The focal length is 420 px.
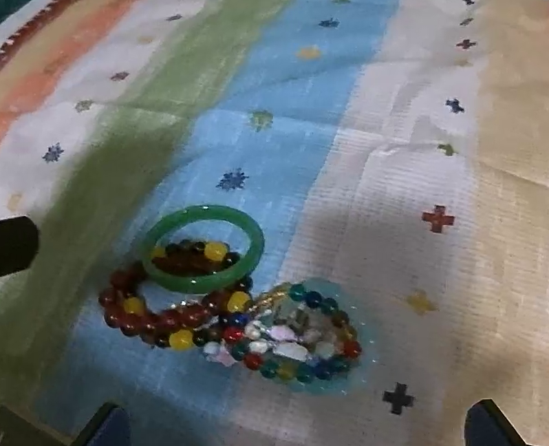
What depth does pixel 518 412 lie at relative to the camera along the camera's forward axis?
178 millimetres

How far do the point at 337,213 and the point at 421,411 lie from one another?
131 mm

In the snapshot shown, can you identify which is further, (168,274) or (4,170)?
(4,170)

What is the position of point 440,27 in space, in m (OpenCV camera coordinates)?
(0.167, -0.213, 0.388)

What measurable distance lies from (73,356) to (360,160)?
8.94 inches

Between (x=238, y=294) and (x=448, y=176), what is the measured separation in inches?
6.22

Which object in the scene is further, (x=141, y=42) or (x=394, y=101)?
(x=141, y=42)

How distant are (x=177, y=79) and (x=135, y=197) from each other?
0.470ft

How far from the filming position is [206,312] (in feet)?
0.766

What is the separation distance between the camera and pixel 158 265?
258mm

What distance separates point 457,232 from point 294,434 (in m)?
0.153

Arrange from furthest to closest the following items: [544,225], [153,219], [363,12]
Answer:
[363,12] → [153,219] → [544,225]

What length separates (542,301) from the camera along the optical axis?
0.212 metres

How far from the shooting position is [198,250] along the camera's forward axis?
26.5cm

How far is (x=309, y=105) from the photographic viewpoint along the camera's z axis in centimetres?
32.8

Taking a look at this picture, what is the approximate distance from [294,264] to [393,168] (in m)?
0.097

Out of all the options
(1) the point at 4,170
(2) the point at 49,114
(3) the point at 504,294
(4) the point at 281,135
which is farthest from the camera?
(2) the point at 49,114

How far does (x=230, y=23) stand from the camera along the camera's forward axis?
1.421 ft

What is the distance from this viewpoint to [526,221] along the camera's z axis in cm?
24.2

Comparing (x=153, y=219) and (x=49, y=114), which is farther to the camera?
(x=49, y=114)

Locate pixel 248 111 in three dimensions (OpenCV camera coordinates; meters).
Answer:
(-0.022, -0.091, 0.336)

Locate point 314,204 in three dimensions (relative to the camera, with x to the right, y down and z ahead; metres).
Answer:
(0.025, -0.012, 0.272)

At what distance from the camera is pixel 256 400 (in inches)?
8.15
